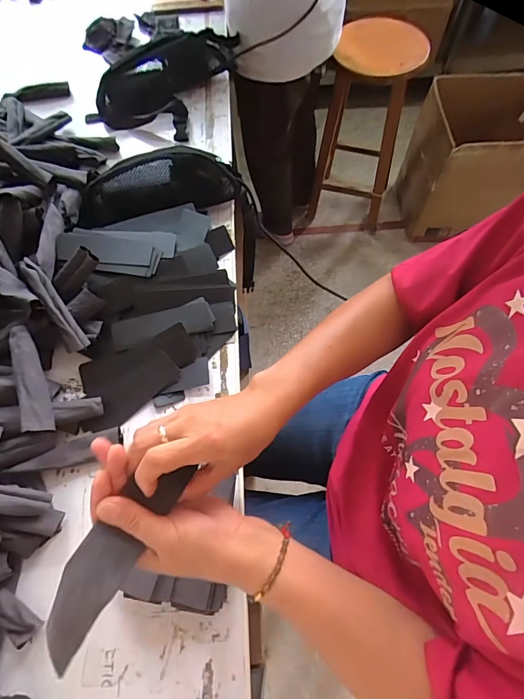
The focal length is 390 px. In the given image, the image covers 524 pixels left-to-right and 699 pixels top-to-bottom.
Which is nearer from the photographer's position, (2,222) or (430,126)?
(2,222)

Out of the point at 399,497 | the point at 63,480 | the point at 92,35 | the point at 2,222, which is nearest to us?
the point at 399,497

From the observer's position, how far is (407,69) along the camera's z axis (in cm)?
111.8

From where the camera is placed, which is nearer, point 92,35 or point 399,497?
point 399,497

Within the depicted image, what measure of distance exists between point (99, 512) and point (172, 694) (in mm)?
287

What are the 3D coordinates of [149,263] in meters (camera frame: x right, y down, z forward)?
(-0.176, -0.134, 0.606)

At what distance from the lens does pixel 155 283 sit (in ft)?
2.000

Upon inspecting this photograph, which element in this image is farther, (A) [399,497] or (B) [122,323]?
(B) [122,323]

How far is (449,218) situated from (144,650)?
154.3cm

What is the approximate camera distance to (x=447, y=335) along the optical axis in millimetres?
345

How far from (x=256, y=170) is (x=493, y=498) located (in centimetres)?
141.9

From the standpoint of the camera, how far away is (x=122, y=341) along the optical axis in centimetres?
59.5

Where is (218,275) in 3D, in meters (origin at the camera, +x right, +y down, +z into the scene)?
(-0.071, -0.119, 0.630)

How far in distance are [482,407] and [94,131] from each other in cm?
89.5

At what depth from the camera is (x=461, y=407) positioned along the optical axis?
29.7cm

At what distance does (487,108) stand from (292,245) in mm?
819

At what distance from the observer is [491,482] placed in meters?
0.256

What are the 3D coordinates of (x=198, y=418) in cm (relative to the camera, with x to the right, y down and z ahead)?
(-5.3, 5.7, 32.4)

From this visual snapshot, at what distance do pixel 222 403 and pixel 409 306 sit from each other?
0.695 feet

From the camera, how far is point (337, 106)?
4.855 feet

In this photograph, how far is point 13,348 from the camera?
0.532 m

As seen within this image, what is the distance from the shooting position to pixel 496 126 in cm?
142.3

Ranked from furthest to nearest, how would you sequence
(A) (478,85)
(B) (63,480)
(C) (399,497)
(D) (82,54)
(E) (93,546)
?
(A) (478,85) → (D) (82,54) → (B) (63,480) → (C) (399,497) → (E) (93,546)
